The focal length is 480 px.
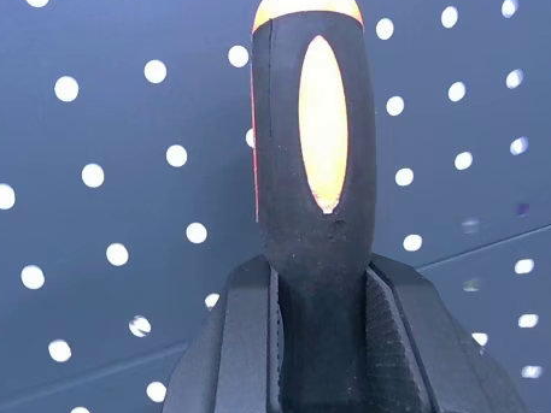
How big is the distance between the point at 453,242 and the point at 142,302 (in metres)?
0.108

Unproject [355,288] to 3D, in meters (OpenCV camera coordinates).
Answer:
(0.014, 0.015, 0.084)

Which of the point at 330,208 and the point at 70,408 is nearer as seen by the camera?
the point at 330,208

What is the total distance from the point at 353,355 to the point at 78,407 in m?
0.106

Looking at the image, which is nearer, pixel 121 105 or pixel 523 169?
pixel 121 105

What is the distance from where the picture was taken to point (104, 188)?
14.0 cm

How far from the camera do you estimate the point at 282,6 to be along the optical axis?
0.084 metres

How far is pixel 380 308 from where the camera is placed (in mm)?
78

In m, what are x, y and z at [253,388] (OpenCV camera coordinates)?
(-0.003, 0.023, 0.060)

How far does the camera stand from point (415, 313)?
7.1 cm

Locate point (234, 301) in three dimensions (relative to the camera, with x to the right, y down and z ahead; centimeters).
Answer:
(-0.6, 1.5, 7.5)

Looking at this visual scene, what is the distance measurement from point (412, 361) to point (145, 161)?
0.102m

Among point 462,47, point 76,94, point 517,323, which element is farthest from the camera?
point 517,323

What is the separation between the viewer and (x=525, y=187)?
6.70 inches

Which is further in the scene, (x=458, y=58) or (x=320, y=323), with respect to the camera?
(x=458, y=58)

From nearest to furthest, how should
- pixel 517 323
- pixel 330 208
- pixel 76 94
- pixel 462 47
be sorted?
pixel 330 208 → pixel 76 94 → pixel 462 47 → pixel 517 323

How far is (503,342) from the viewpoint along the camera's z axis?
17.9cm

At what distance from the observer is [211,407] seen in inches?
2.33

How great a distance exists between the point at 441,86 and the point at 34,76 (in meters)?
0.125

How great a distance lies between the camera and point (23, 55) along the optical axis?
0.432ft

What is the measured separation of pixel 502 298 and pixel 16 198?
168mm

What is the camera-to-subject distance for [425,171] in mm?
161
